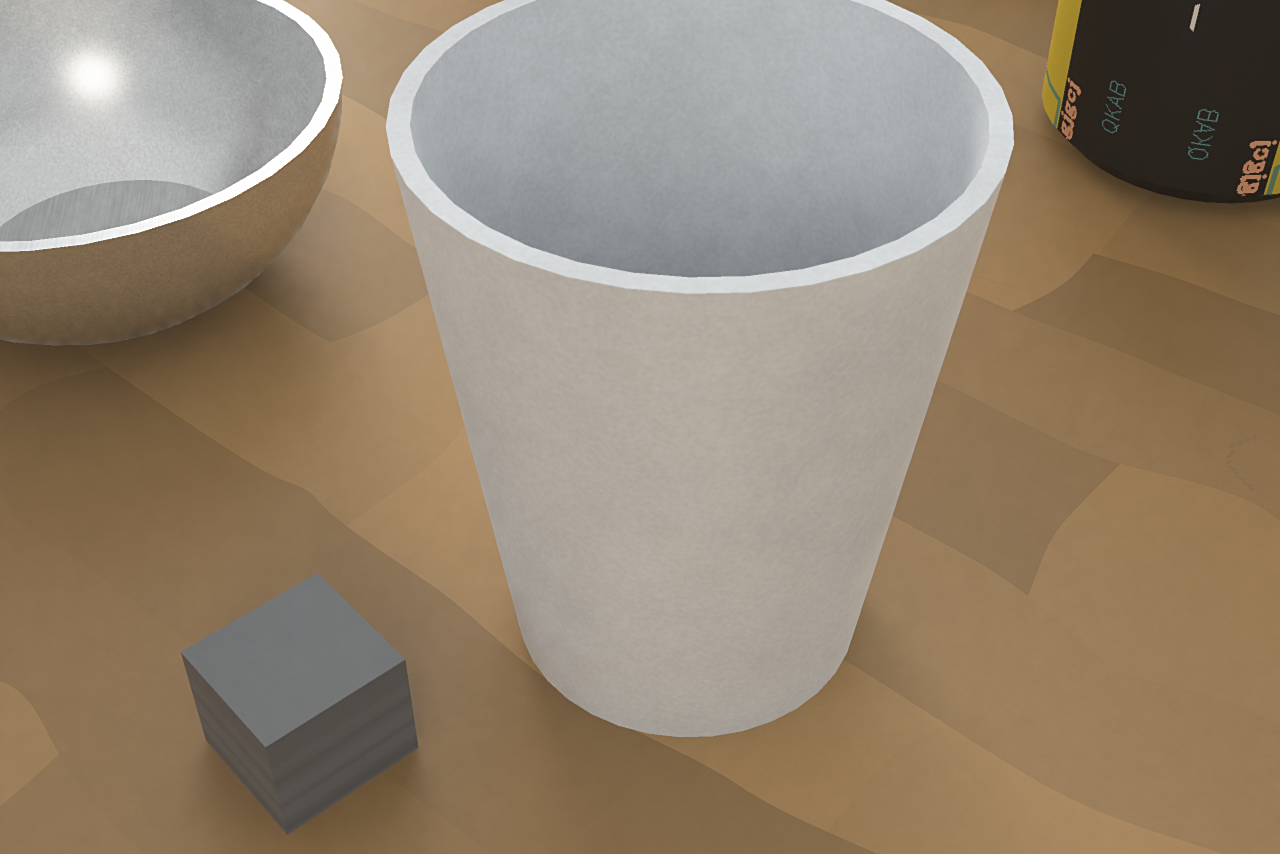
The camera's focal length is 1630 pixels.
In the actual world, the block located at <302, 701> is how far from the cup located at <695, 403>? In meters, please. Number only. 0.077
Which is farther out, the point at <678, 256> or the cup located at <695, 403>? point at <678, 256>
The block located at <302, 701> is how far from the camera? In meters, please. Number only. 0.229
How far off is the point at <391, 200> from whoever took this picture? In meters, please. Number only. 0.360
